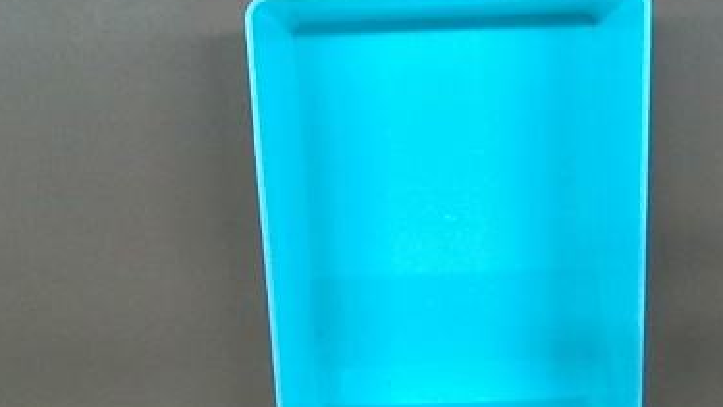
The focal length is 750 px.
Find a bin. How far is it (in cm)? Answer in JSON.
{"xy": [274, 257], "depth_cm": 47.5}
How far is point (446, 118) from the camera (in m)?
0.549
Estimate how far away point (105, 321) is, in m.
0.581
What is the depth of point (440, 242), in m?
0.566
